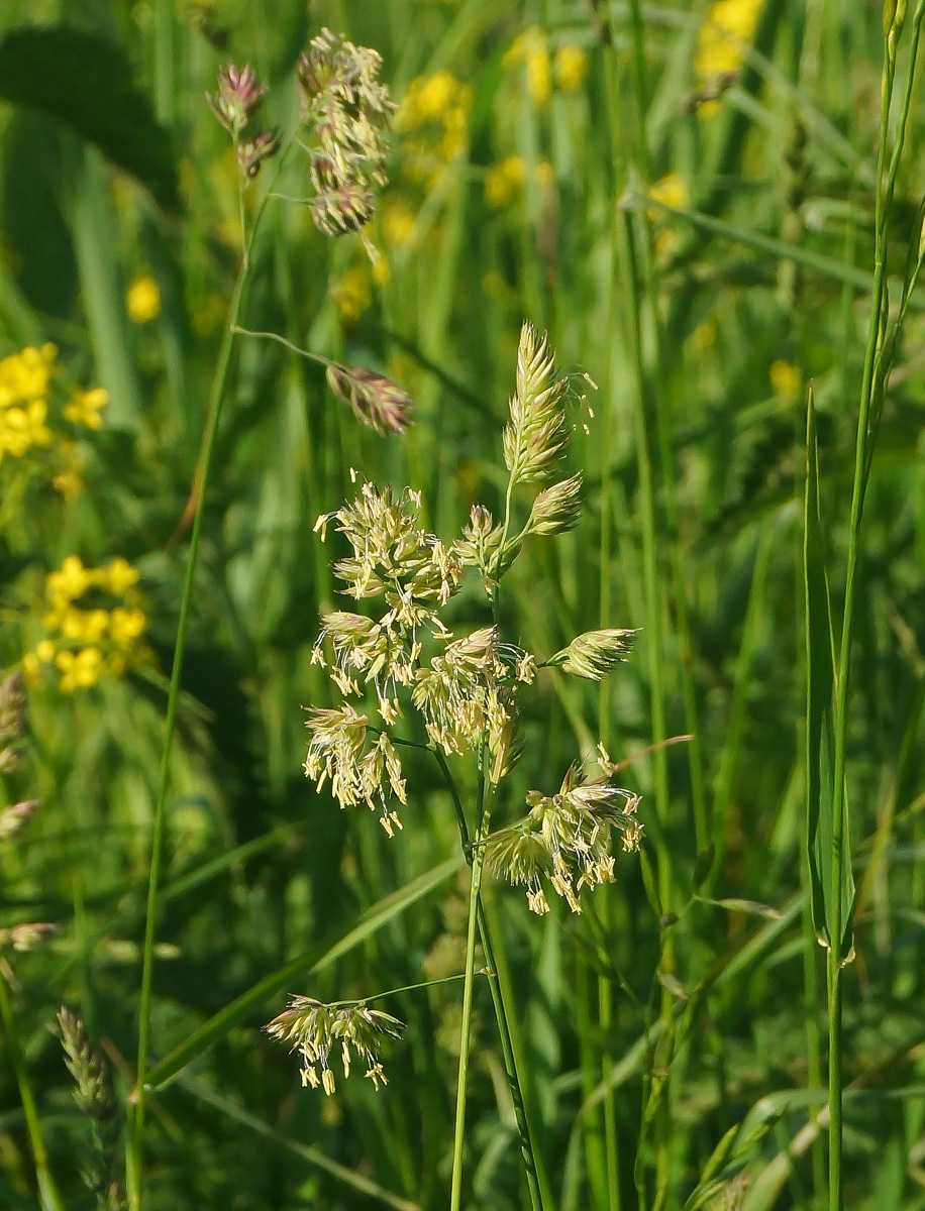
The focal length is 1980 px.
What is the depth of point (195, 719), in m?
0.405
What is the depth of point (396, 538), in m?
0.231
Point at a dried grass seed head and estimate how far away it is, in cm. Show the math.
Location: (332, 1031)
Endpoints: (265, 1028), (400, 1036)
Apparent span = sqrt((400 - 265)^2 + (1036 - 1028)^2) = 135 px
Actual span ≈ 1.7 cm
Depth = focal length * actual span / apparent span = 1980 * 1.7 / 135 = 24.9 cm
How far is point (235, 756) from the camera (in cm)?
40.7
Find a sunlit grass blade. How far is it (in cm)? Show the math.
Location: (822, 720)
Endpoints: (812, 395), (841, 952)
Apparent span = sqrt((841 - 812)^2 + (952 - 395)^2) = 558 px
Actual span ≈ 7.3 cm
Depth = focal length * actual span / apparent span = 1980 * 7.3 / 558 = 25.9 cm
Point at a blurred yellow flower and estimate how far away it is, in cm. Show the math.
Location: (90, 625)
Endpoints: (60, 688), (120, 557)
Apparent span = sqrt((120 - 60)^2 + (688 - 557)^2) = 144 px
Actual span ≈ 3.0 cm
Depth = focal length * actual span / apparent span = 1980 * 3.0 / 144 = 41.2 cm
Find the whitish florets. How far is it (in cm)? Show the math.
Location: (343, 131)
Endpoints: (340, 36), (348, 230)
Apparent span = sqrt((348 - 340)^2 + (230 - 36)^2) = 194 px
Actual span ≈ 2.6 cm
Depth = focal length * actual span / apparent span = 1980 * 2.6 / 194 = 26.5 cm
